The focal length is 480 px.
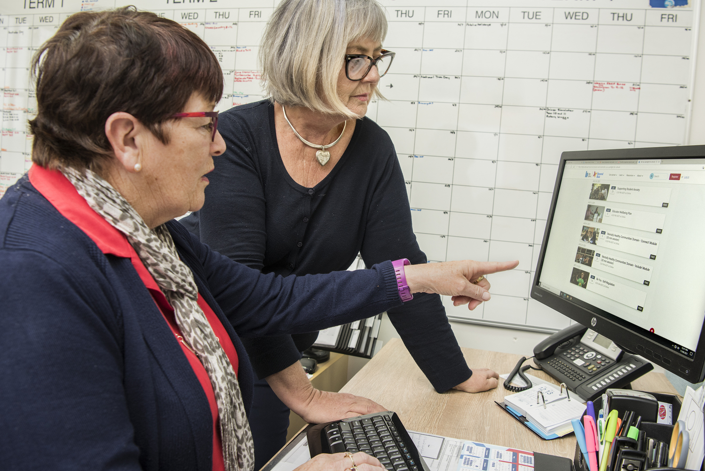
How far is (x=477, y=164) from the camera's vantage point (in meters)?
1.87

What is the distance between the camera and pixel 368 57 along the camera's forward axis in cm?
113

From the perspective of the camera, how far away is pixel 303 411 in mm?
963

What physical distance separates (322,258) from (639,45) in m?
1.44

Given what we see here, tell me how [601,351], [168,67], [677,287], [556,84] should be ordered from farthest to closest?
[556,84], [601,351], [677,287], [168,67]

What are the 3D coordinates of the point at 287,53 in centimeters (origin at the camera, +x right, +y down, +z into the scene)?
(-15, -42, 110)

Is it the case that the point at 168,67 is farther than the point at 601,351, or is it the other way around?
the point at 601,351

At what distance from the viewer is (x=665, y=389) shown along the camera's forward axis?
1.10 m

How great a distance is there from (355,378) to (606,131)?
132 cm

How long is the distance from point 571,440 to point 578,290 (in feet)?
1.09

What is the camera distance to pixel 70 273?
1.67ft

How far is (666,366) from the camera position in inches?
31.1

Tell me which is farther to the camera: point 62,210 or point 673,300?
point 673,300

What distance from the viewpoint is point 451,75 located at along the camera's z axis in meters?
1.88

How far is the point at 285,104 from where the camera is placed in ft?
3.72

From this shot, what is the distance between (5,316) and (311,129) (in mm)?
787

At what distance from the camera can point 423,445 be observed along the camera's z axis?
2.73ft

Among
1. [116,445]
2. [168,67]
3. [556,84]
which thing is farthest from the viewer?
[556,84]

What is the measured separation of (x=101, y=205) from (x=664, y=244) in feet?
2.94

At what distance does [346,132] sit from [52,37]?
692 mm

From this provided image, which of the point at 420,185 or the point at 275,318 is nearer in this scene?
the point at 275,318

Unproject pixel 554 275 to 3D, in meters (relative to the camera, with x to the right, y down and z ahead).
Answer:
(0.50, 0.10, 1.16)

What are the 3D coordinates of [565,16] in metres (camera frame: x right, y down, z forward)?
(0.80, -0.82, 1.74)
